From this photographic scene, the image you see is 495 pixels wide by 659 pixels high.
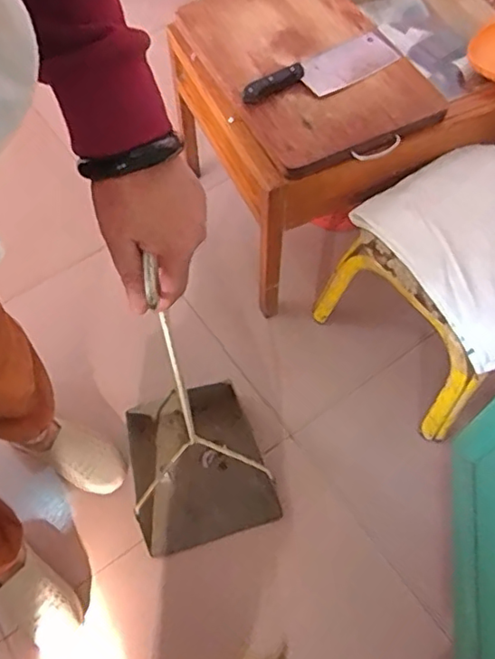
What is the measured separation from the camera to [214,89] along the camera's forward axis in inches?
37.35

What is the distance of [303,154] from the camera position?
860 mm

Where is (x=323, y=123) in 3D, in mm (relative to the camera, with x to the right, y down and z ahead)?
(117, -320, 902)

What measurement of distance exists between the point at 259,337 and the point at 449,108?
21.35 inches

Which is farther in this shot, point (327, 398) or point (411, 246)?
point (327, 398)

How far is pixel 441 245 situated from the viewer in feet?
2.908

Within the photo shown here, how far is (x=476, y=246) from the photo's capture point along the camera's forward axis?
2.914 feet

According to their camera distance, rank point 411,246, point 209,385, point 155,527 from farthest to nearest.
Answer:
1. point 209,385
2. point 155,527
3. point 411,246

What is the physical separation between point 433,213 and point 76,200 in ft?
2.353

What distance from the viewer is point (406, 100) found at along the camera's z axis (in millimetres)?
915

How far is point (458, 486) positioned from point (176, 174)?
0.784 m

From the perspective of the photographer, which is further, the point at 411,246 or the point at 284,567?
the point at 284,567

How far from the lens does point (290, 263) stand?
4.105 ft

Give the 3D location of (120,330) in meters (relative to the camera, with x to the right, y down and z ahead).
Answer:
(-0.263, 0.002, 1.193)

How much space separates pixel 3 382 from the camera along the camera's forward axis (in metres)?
0.753

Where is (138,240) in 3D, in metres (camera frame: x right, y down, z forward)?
(-0.074, -0.061, 0.390)

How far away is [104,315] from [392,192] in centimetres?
62.3

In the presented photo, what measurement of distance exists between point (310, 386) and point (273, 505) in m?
0.251

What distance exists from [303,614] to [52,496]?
1.570 ft

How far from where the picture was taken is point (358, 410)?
44.84 inches

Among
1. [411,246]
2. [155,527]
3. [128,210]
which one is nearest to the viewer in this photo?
[128,210]

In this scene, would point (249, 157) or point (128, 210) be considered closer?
point (128, 210)

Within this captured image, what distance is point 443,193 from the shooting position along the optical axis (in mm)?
930
